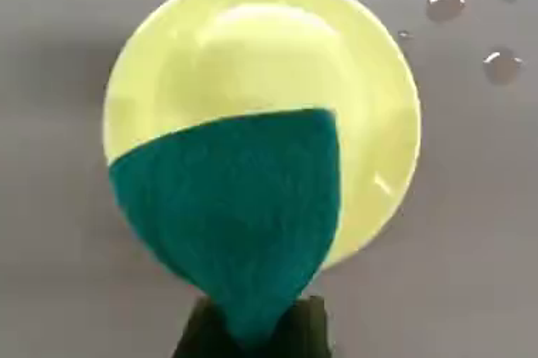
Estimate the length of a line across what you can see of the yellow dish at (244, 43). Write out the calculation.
True size ≈ 11.5 cm
Edge pixels: (134, 34), (414, 168)
Size in the image = √((414 − 134)² + (168 − 34)²) = 310 px
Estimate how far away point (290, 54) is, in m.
0.236
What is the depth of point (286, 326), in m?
0.129
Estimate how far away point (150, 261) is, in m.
0.268
